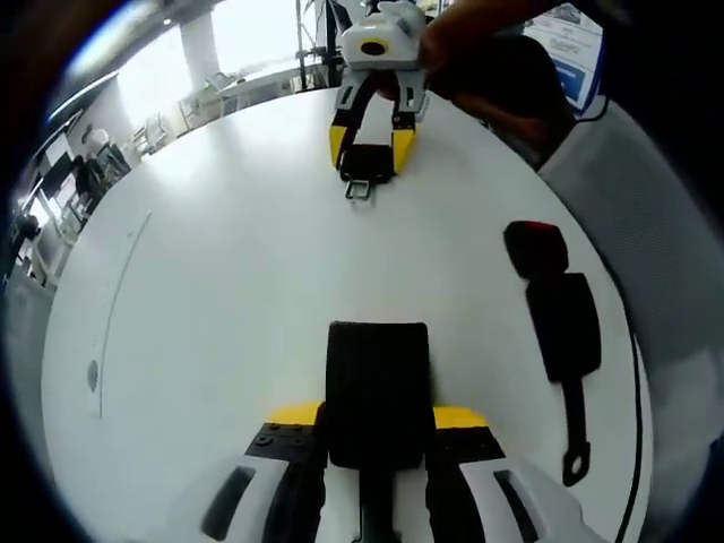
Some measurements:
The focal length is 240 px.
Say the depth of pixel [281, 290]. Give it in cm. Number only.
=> 16
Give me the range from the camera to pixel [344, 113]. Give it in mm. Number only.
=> 204
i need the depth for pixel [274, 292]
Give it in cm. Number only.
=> 16
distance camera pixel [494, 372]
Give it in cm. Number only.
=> 13
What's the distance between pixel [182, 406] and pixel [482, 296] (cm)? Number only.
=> 24
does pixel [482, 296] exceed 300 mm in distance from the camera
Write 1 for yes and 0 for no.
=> 0
